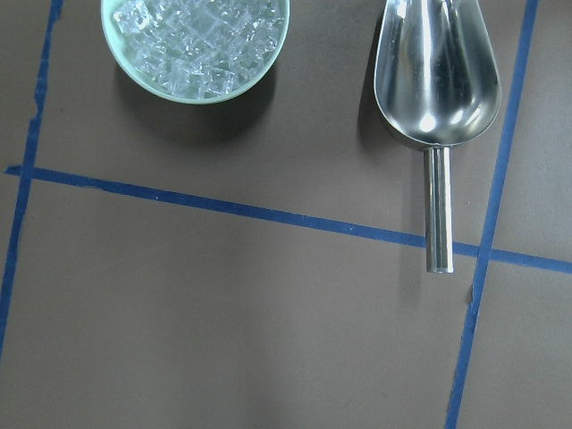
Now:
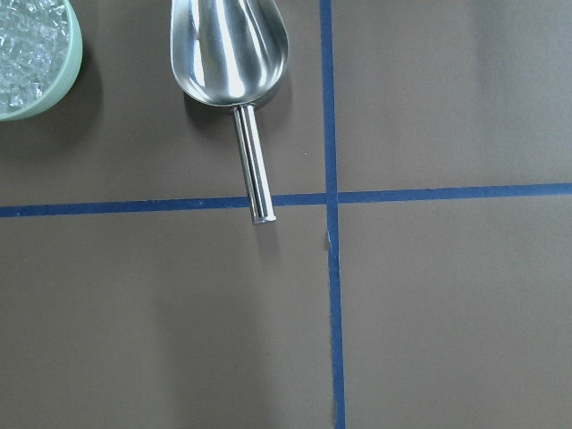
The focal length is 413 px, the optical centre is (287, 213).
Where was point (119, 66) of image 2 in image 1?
[298, 68]
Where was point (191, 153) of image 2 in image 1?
[353, 175]
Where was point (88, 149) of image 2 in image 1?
[247, 147]
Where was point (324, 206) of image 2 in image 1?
[475, 259]
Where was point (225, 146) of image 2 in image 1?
[390, 175]
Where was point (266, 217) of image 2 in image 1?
[445, 268]
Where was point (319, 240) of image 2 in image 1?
[462, 293]
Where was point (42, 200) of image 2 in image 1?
[185, 189]
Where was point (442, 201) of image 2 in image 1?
out of view
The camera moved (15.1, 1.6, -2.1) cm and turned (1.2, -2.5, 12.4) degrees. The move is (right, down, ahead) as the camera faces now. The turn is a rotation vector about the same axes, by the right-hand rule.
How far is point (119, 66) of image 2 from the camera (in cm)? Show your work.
Match in image 1: (298, 68)
Lens distortion: small
Corrected for the turn = (298, 68) rotated by (-1.2, 2.5, -12.4) degrees = (285, 77)
Parallax in x = 285 - 119 = 166 px
Pixels from centre = 285 - 287 = -2 px
Depth = (focal length × move right - pixels from centre × move ahead) / parallax = (413 × 15.1 - (-2) × (-2.1)) / 166 = (6236.3 - 4.2) / 166 = 6232.1 / 166 = 37.5 cm
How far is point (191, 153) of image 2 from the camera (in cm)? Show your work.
Match in image 1: (353, 175)
Lens distortion: small
Corrected for the turn = (353, 175) rotated by (-1.2, 2.5, -12.4) degrees = (362, 168)
Parallax in x = 362 - 191 = 171 px
Pixels from centre = 362 - 287 = 75 px
Depth = (focal length × move right - pixels from centre × move ahead) / parallax = (413 × 15.1 - 75 × (-2.1)) / 171 = (6236.3 - (-157.5)) / 171 = 6393.8 / 171 = 37.4 cm
